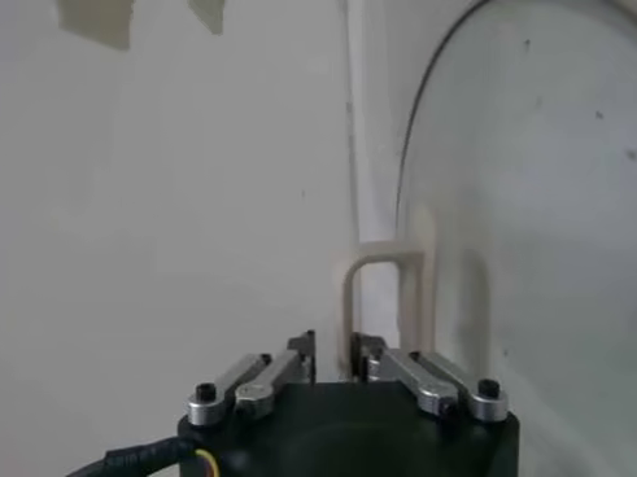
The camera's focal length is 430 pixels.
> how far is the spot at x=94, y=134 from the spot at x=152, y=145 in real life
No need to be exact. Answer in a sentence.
The vector from the spot at x=152, y=145 to the spot at x=94, y=134 has a length of 8 centimetres.
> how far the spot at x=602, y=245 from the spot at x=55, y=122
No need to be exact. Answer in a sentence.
Taking depth into account, the spot at x=602, y=245 and the spot at x=55, y=122 are 61 centimetres apart.
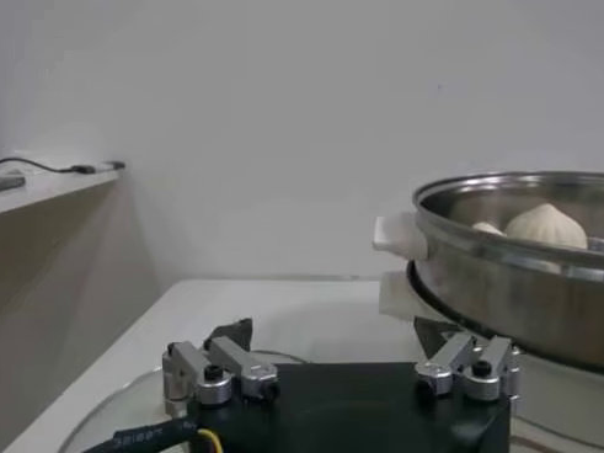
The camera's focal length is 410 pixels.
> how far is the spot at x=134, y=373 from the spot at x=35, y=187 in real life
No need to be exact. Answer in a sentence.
The vector from the spot at x=35, y=187 to the spot at x=134, y=373 has a length of 30 centimetres.
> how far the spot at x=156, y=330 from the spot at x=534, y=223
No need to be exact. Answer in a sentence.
Taking depth into account, the spot at x=156, y=330 and the spot at x=534, y=223 are 51 centimetres apart.
